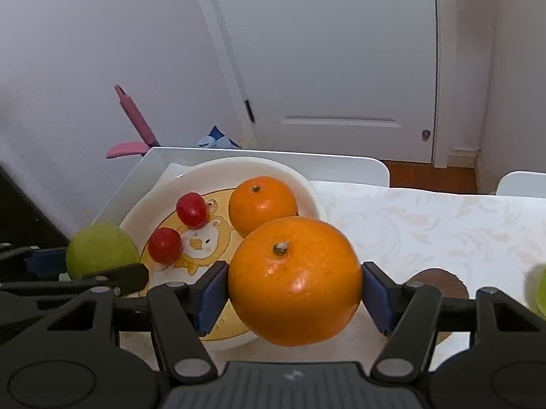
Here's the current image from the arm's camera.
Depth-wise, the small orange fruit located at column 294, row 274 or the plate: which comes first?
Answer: Of the small orange fruit located at column 294, row 274 and the plate, the one in front from the camera's view is the small orange fruit.
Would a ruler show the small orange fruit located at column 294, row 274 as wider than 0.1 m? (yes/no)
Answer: No
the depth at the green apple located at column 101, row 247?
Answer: The green apple located at column 101, row 247 is at a depth of 0.196 m.
